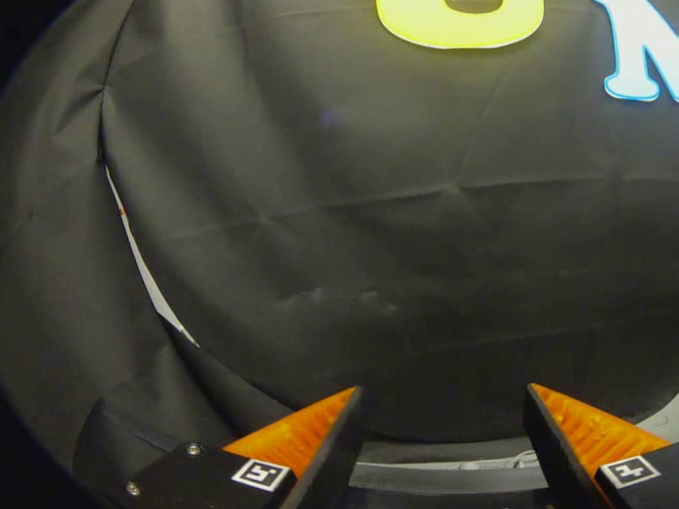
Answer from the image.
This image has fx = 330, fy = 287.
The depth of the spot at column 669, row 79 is 28.3 centimeters.
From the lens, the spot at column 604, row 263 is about 48.6 centimeters away.
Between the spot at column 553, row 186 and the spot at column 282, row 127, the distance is 45.8 centimeters.
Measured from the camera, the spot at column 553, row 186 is 46.3 centimeters away.
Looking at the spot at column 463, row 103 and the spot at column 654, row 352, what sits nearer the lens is the spot at column 463, row 103.
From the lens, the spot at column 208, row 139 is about 46.1 centimeters away.
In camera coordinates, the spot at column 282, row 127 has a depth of 47.6 centimeters.
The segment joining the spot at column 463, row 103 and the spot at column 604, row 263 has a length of 43.7 centimeters.
